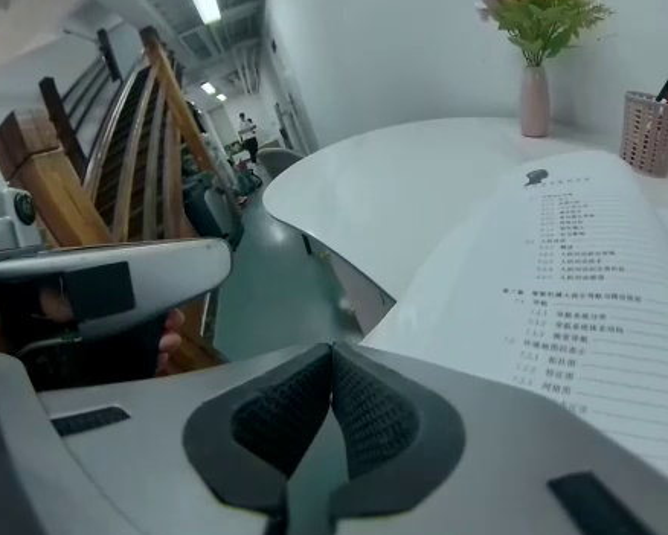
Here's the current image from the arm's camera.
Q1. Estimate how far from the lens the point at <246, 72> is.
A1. Approximately 2.8 m.

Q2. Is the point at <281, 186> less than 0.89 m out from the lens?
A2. Yes.

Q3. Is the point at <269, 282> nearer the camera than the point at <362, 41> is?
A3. No.

